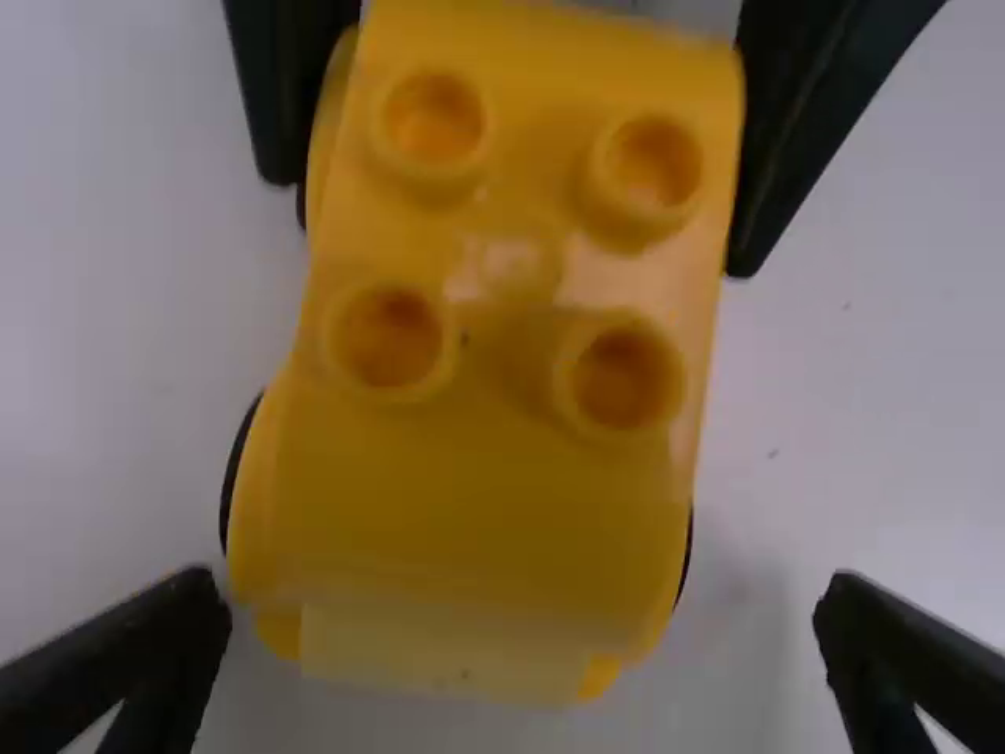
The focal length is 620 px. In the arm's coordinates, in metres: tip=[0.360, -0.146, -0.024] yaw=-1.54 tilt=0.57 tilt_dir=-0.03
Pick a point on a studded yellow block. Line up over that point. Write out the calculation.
Studded yellow block: at (465, 478)
Where the gripper would land: (519, 605)
Error right in the picture: about -0.006 m
Error up in the picture: about 0.021 m
Picture right, in the arm's axes = (cos(yaw), sin(yaw)) = (cos(-1.54), sin(-1.54)) = (0.031, -1.000)
Picture up, in the arm's axes = (-sin(yaw), cos(yaw)) = (1.000, 0.031)
Move = error right * picture right + error up * picture up = -0.006 * (0.031, -1.000) + 0.021 * (1.000, 0.031) = (0.021, 0.007) m
New position = tip + move = (0.360, -0.146) + (0.021, 0.007) = (0.381, -0.139) m
Length of the move = sqrt(0.021^2 + 0.007^2) = 0.022 m
Lined up before moving (within 0.02 m)? 0.022 >= 0.02, so no
